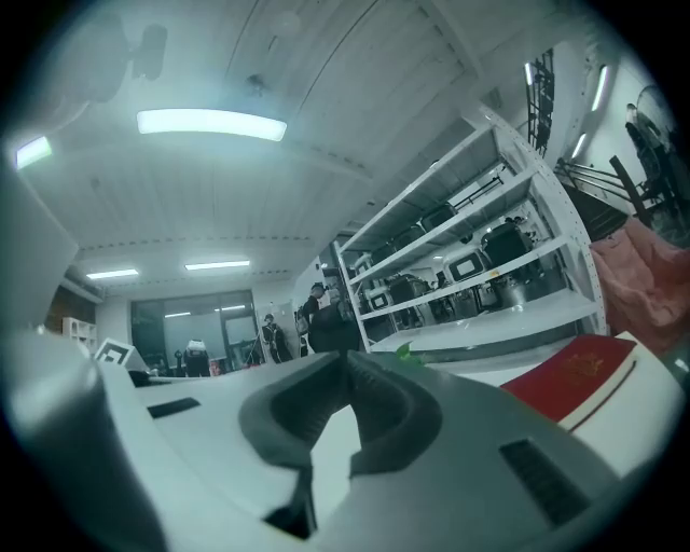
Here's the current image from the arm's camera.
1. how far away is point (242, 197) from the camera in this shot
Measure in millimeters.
1854 millimeters
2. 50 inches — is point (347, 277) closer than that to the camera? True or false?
false
